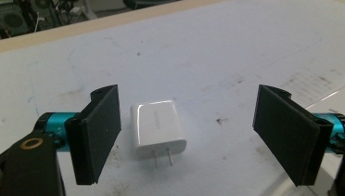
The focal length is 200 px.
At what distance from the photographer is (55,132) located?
0.252 ft

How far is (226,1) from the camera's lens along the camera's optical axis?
0.445 metres

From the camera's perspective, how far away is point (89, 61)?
281 mm

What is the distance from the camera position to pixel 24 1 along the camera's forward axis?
3.969ft

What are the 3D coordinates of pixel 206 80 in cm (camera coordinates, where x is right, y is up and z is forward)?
(4.5, 2.4, 26.8)

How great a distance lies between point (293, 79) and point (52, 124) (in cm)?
29.8

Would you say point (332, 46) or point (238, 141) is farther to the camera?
point (332, 46)

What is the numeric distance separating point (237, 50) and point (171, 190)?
0.777 ft

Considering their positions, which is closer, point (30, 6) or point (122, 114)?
point (122, 114)

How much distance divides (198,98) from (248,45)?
15.3 centimetres

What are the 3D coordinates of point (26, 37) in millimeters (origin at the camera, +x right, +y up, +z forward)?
(-245, 101, 328)

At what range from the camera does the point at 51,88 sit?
24.1 cm

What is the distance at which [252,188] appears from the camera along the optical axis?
179 mm

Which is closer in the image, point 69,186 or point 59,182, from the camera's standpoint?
point 59,182

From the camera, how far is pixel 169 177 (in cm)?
18.0

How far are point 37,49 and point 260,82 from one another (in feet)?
1.062

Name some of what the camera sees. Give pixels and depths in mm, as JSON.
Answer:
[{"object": "charger", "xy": [157, 127], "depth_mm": 183}]

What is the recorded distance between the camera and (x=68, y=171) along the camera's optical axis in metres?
0.177
